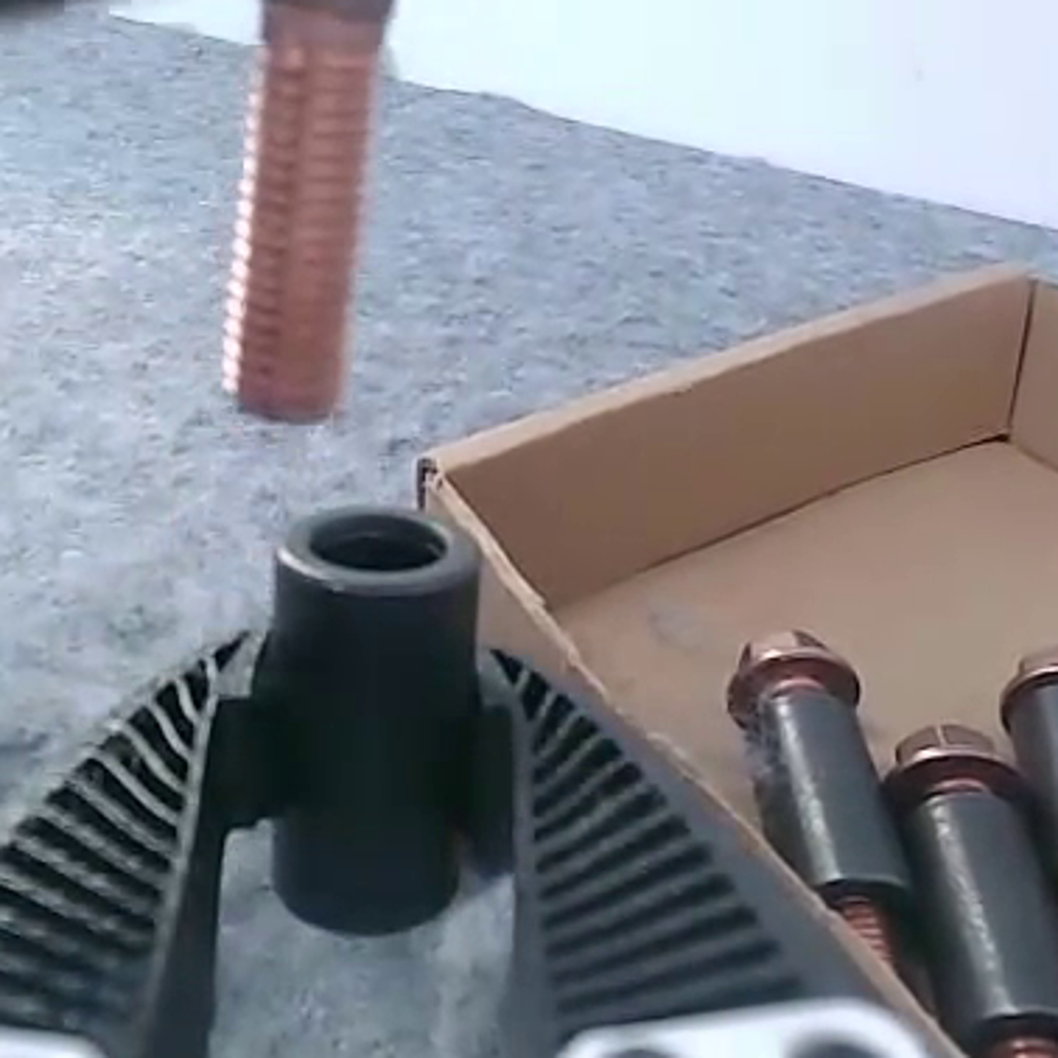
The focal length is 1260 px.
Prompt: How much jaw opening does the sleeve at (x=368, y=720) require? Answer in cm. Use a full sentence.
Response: Edge to edge, the sleeve at (x=368, y=720) spans 1.9 cm.

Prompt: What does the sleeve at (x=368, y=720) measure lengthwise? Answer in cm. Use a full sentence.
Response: Lengthwise, the sleeve at (x=368, y=720) comes in at around 4.1 cm.

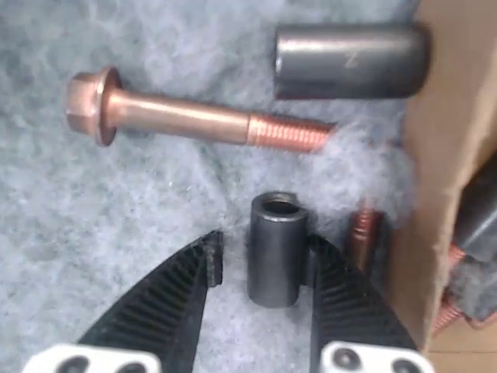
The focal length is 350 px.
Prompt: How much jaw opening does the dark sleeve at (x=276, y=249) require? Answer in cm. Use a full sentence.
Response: Edge to edge, the dark sleeve at (x=276, y=249) spans 2.1 cm.

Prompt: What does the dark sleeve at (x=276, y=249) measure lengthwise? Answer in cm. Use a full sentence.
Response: Lengthwise, the dark sleeve at (x=276, y=249) comes in at around 3.8 cm.

